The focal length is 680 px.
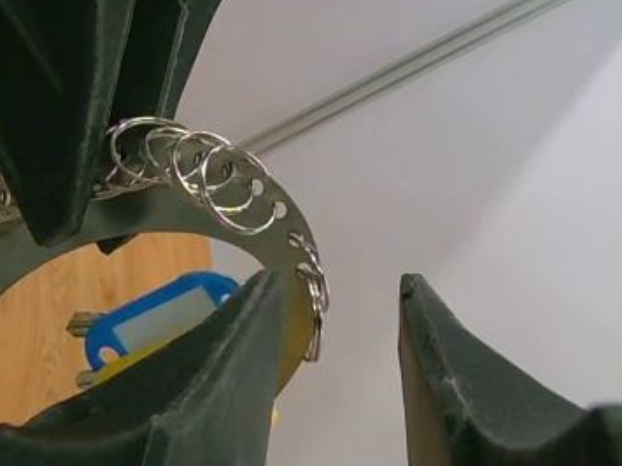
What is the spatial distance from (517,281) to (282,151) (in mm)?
469

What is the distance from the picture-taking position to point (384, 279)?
960 mm

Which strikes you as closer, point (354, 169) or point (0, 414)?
point (0, 414)

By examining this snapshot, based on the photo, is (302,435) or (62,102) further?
(302,435)

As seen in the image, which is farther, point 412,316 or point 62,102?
point 62,102

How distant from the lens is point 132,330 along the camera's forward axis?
16.9 cm

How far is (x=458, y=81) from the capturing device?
3.434 feet

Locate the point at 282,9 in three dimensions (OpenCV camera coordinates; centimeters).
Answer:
(-3.9, -31.9, 96.4)

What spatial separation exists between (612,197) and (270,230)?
0.80m

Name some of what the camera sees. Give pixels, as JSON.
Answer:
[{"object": "keyring", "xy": [190, 179]}]

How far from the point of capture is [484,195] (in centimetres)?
94.3

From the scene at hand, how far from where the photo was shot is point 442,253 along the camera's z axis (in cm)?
93.6

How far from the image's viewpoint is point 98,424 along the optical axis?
0.07 m

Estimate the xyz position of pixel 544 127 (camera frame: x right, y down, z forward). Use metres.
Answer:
(0.333, -0.151, 0.943)

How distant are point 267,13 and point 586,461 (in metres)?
0.99

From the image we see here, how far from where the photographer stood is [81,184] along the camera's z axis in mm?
167

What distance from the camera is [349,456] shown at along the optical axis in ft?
2.87

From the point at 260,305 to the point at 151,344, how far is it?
2.15 inches
